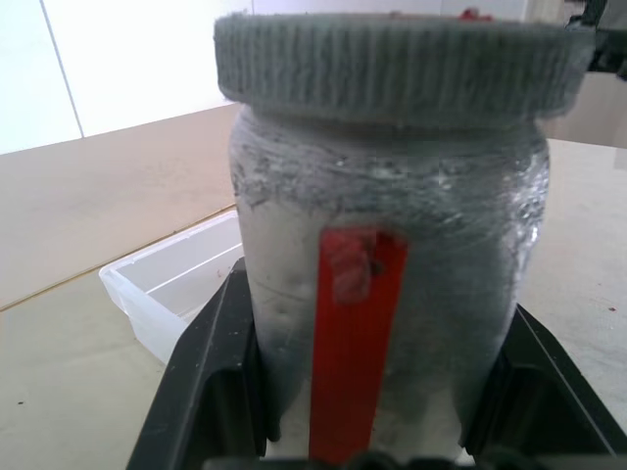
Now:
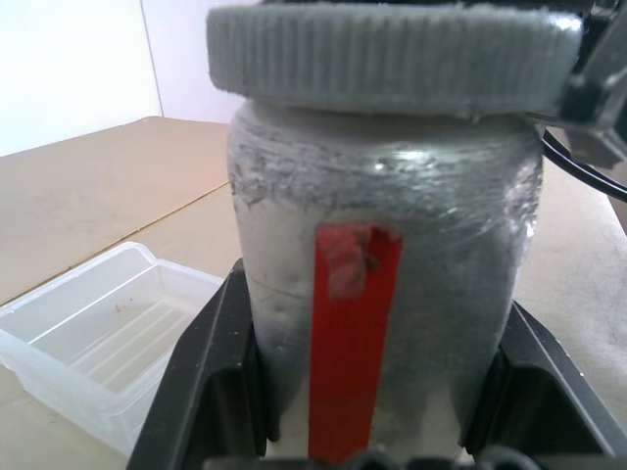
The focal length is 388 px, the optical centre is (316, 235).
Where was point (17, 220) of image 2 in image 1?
[132, 185]
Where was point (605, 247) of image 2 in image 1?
out of view
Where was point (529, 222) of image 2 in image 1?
on the gripper
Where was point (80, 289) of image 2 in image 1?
[189, 251]
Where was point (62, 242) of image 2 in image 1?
[169, 208]
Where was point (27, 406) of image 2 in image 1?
[138, 352]
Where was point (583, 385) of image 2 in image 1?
on the gripper
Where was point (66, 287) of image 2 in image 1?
[177, 247]
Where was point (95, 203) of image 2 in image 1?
[199, 175]
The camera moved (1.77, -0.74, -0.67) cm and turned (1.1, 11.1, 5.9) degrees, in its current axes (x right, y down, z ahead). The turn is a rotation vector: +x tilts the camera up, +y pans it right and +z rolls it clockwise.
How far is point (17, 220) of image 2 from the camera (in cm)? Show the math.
Same point in image 1: (132, 185)
Lens distortion: too large to triangulate
Estimated depth ~ 37.4 cm
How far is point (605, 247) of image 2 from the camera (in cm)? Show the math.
Same point in image 1: out of view, so can't triangulate
Estimated depth ~ 30.7 cm
